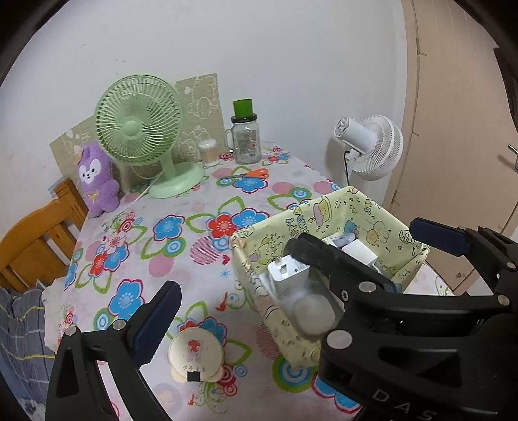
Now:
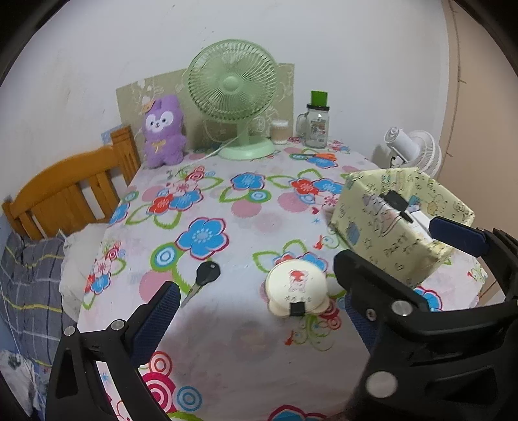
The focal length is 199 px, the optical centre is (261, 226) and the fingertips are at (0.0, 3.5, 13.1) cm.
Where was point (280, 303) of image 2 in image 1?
[179, 371]
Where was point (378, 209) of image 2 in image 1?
[253, 291]
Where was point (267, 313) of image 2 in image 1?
[171, 378]
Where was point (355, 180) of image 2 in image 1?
[235, 247]
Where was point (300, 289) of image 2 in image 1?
[196, 358]
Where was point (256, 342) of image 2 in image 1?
[167, 400]
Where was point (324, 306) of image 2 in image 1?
[219, 375]
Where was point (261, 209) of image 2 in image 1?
[173, 265]
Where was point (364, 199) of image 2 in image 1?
[243, 271]
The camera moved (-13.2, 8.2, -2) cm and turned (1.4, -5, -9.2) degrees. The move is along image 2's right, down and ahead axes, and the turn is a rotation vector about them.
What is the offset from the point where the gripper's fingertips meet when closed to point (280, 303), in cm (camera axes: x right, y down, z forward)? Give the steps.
Match in image 1: (179, 371)
Lens distortion: too large to triangulate
Depth by eye: about 20.6 cm
Right of the camera: about 2.1 cm
Down from the camera: about 8.4 cm
From the fingertips = (right, down, depth) - fingertips = (2.1, 8.4, 20.6) - (0.0, 3.5, 13.1) = (2.1, 4.9, 7.5) cm
Is that point where the fingertips would close? no
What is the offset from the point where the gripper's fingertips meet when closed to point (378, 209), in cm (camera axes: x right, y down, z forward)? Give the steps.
Match in image 1: (253, 291)
Lens distortion: too large to triangulate
Depth by eye: about 19.5 cm
Right of the camera: about 13.2 cm
Down from the camera: about -1.9 cm
From the fingertips = (right, down, depth) - fingertips = (13.2, -1.9, 19.5) - (0.0, 3.5, 13.1) = (13.2, -5.4, 6.4) cm
Is that point where the fingertips would close? no
